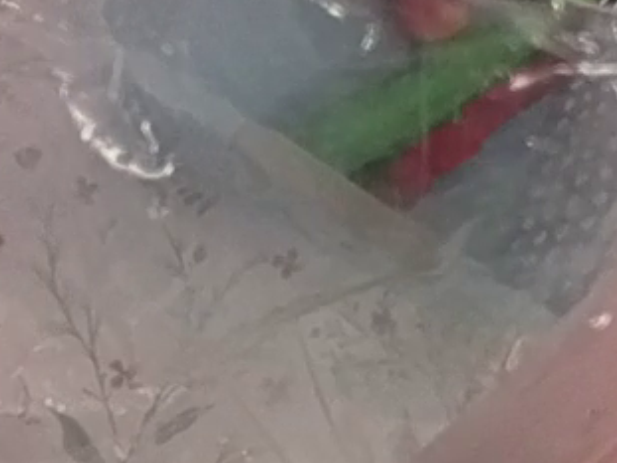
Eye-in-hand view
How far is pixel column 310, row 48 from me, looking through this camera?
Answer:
0.29 m
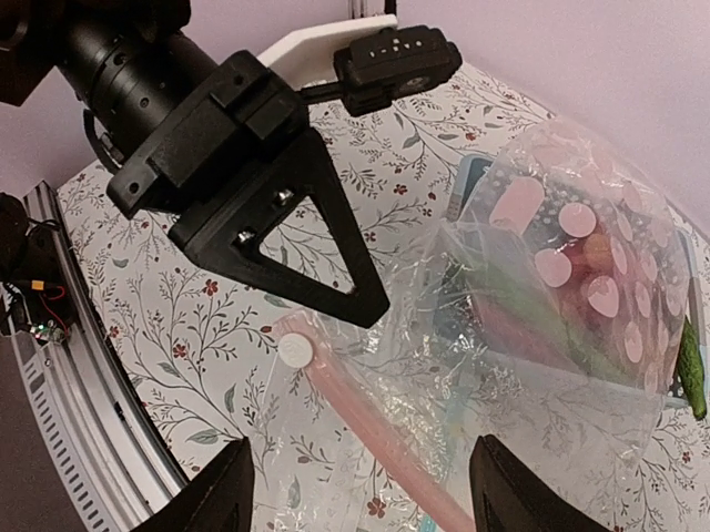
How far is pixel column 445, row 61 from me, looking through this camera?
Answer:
0.14 m
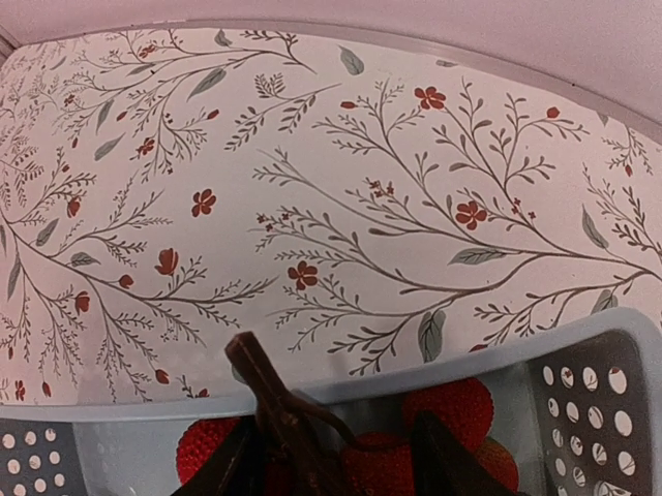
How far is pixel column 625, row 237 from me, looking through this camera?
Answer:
0.15 m
